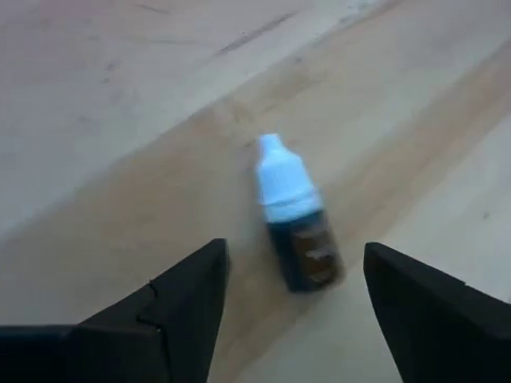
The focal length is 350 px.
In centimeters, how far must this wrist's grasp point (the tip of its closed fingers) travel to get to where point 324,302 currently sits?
2.5

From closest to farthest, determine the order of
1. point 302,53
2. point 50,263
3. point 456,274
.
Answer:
point 50,263 → point 302,53 → point 456,274

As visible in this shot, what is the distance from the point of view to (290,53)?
0.382 feet

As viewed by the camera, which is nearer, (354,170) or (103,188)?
(103,188)

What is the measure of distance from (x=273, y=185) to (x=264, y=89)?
0.035m

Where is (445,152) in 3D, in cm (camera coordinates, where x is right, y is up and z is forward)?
(7.7, 1.6, 13.7)

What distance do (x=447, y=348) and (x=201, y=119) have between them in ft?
0.284

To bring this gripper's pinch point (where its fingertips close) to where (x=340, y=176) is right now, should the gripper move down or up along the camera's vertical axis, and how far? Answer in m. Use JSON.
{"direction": "up", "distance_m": 0.025}

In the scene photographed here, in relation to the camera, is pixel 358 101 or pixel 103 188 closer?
pixel 103 188

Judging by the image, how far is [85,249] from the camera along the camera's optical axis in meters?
0.098

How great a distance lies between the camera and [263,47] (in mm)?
114

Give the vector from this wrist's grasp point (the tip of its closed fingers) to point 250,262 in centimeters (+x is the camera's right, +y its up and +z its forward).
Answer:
(-1.5, -0.3, 0.4)

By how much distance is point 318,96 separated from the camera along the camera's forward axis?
12.0cm

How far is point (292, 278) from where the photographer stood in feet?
0.350

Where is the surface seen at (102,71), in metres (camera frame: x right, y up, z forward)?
(-0.044, 0.034, 0.099)

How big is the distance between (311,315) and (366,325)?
0.024m

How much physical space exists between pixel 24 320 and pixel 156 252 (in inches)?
1.51

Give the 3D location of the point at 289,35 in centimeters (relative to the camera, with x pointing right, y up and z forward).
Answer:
(1.2, 5.3, 11.6)

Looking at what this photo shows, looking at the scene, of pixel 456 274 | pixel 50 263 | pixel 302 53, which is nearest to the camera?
pixel 50 263

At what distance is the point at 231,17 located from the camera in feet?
0.362

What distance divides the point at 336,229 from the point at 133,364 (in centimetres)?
8.8

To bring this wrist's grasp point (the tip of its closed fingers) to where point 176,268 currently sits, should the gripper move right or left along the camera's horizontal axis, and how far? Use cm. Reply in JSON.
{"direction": "left", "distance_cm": 3.2}

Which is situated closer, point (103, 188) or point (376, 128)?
point (103, 188)

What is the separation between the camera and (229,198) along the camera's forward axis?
0.363 ft

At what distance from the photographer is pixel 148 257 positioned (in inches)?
4.07

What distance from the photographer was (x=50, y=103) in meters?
0.095
